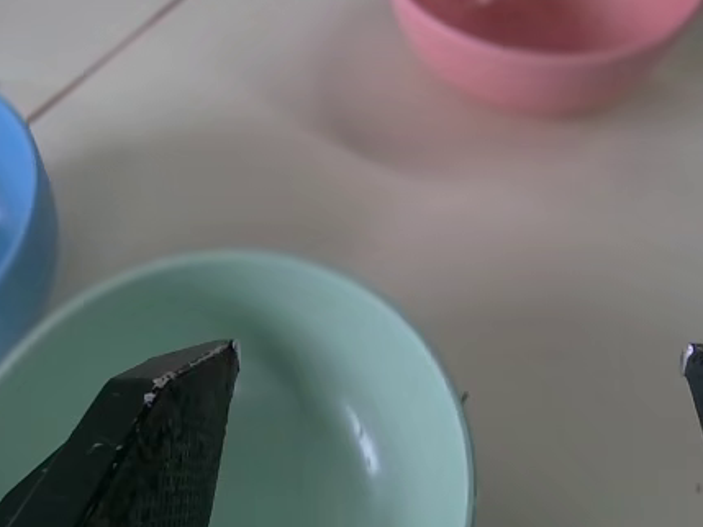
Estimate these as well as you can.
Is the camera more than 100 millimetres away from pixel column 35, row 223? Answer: Yes.
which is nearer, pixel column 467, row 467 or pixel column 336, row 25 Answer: Pixel column 467, row 467.
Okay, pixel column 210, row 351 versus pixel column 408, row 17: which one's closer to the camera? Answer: Pixel column 210, row 351.
